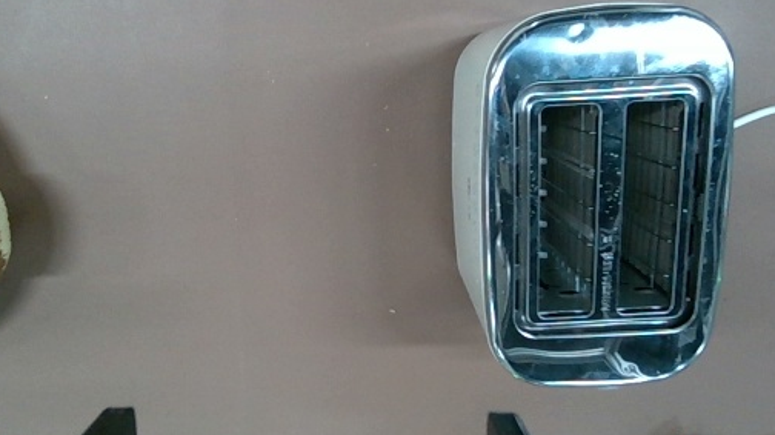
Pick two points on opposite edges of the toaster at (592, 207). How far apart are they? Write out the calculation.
Real size ≈ 24.2 cm
Edges: (592, 6), (592, 383)
Apparent size = 383 - 6 = 377 px
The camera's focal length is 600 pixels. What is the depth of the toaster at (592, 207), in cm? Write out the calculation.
Depth = focal length × real size / apparent size = 600 × 24.2 / 377 = 38.5 cm
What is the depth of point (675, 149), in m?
0.37
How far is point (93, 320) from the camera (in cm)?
58.8
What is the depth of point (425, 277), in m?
0.57
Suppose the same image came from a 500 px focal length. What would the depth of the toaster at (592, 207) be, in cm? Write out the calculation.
Depth = focal length × real size / apparent size = 500 × 24.2 / 377 = 32.1 cm
